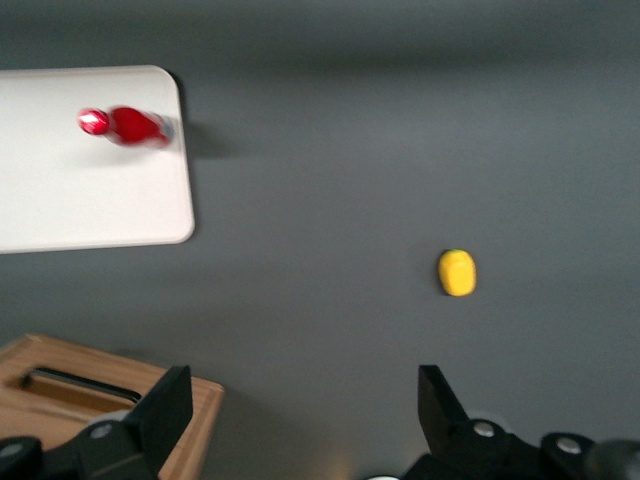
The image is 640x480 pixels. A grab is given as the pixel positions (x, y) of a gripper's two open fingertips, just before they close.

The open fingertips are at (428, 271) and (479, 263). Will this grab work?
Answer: Yes

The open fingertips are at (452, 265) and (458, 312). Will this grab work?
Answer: No

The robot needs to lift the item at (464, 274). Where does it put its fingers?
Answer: [[428, 273], [479, 274]]

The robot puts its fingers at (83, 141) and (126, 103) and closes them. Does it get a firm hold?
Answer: Yes

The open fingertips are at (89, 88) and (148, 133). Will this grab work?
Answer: No

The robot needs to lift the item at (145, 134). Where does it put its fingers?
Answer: [[113, 147], [115, 102]]

